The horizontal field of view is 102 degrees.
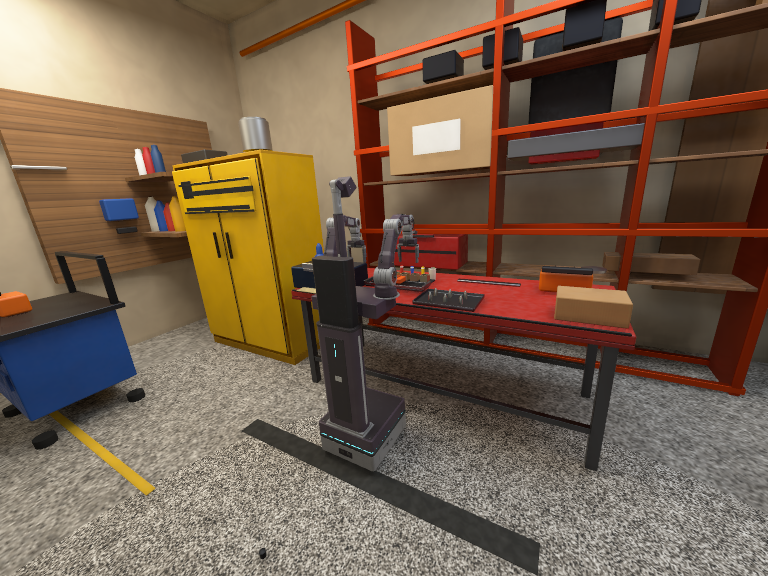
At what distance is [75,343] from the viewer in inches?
89.02

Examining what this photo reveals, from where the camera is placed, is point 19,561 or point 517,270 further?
point 517,270

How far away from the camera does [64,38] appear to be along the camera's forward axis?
9.844ft

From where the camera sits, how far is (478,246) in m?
3.521

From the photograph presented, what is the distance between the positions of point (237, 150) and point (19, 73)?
85.23 inches

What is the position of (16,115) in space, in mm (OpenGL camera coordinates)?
(-3203, 1504, -2710)

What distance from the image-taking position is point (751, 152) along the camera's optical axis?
75.22 inches

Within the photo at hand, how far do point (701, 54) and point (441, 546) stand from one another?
3.619 metres

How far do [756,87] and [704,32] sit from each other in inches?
24.61

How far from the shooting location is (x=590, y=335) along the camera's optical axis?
1.523m

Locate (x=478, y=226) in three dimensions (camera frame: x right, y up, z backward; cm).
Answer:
(97.0, 63.1, -319.2)

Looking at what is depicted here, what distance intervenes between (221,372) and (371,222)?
7.096 ft

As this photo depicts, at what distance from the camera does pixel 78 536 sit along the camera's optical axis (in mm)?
1564

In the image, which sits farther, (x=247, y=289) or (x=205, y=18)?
(x=205, y=18)

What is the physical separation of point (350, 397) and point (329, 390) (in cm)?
14.8

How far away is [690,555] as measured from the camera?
1.330 metres

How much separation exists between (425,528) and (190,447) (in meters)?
1.619

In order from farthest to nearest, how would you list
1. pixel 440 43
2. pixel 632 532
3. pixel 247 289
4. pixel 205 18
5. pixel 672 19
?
pixel 205 18, pixel 247 289, pixel 440 43, pixel 672 19, pixel 632 532

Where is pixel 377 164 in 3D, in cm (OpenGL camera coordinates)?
(-7.3, 138.3, -348.3)

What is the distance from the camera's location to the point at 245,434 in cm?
218.1

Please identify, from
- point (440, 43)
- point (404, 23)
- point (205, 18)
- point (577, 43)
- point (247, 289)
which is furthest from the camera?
point (205, 18)

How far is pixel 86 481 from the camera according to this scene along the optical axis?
74.04 inches
